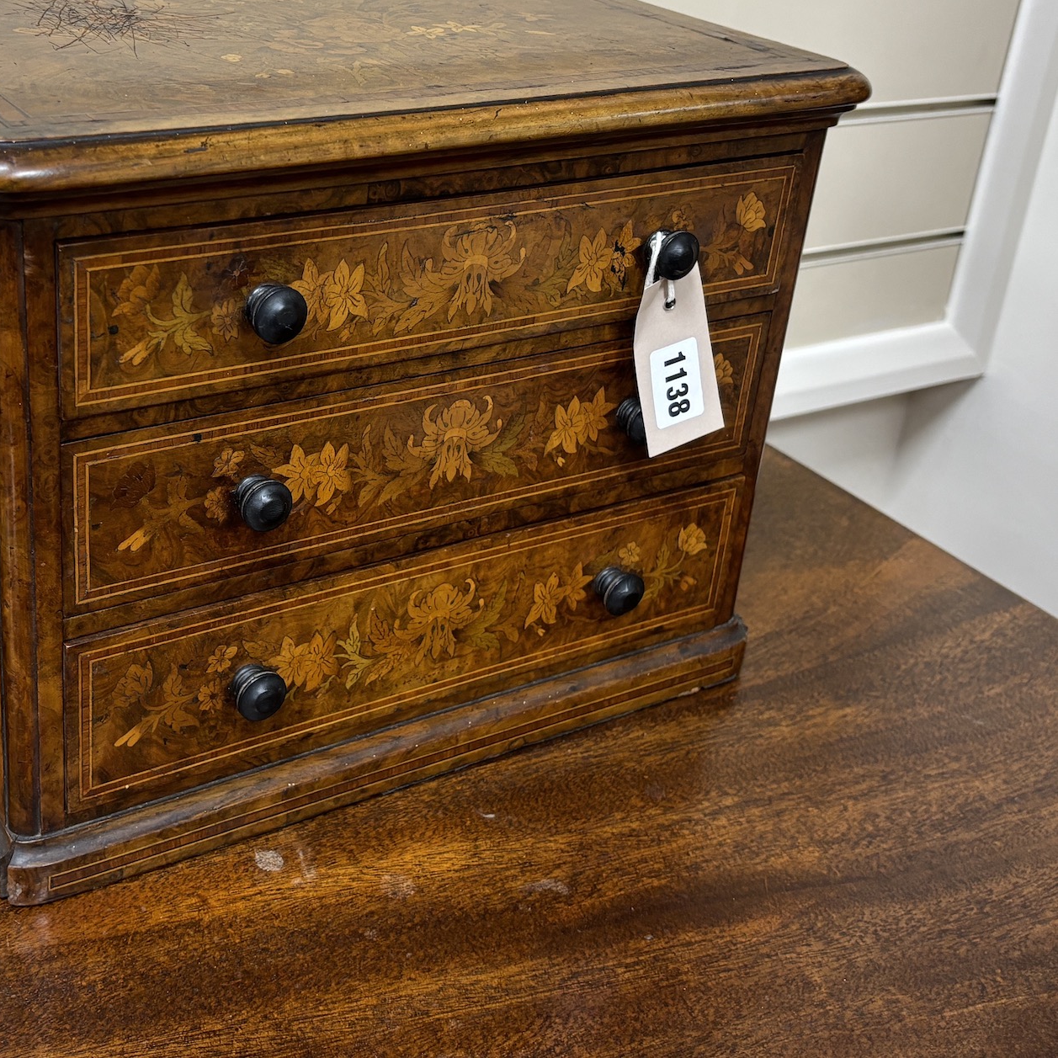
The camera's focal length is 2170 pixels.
- What depth does the camera see the white auction tag located at 674,361 at, in cm?
= 79.8
- Please report the distance between the lens and the moulded base moulding. Give it in cm.
= 78.5
- Along its longest axis, how long is the white auction tag located at 674,361, in cm?
= 7.8
